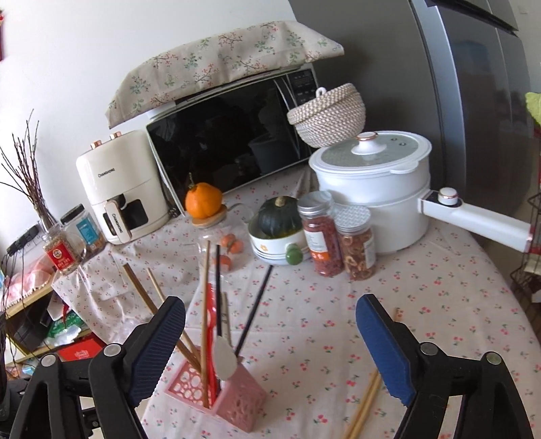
Q1. How much is the distance from the loose chopsticks seen at (363, 404) to point (140, 169)? Measure in cm. Reply in plain English.
A1. roughly 72 centimeters

Q2. Which of the two, point (115, 85) or the loose chopsticks seen at (363, 404), is further from the camera? Reply in plain English.
A2. Point (115, 85) is farther.

Q3. If I drew a straight line from point (160, 146) to point (226, 76), how long would it be? Measure in cm. Reply in plain English.
A3. I'd say 23 centimeters.

Q4. Quick one: depth of point (140, 169)? Measure in cm. Reply in plain English.
A4. It's 61 centimeters away.

Q5. What depth does the camera see point (172, 78) at? Measure in cm. Reply in plain English.
A5. That's 46 centimeters.

